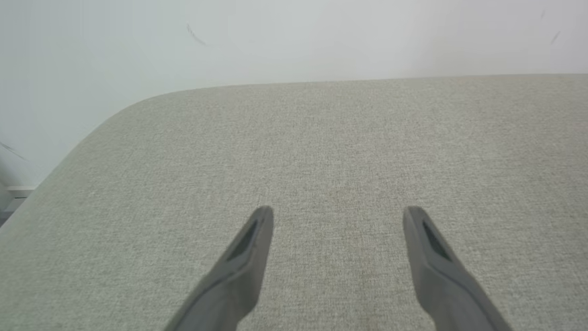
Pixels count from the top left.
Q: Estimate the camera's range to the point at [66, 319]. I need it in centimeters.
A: 18.1 centimeters, roughly.
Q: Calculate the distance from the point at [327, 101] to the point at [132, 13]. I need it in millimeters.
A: roughly 364 millimeters
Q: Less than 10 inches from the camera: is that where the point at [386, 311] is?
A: yes
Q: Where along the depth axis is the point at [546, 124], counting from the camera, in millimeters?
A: Somewhere near 246 millimeters.
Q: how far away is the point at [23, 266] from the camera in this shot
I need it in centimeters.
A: It's about 22.3 centimeters away.
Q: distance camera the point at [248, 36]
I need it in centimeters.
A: Somewhere near 51.9 centimeters.
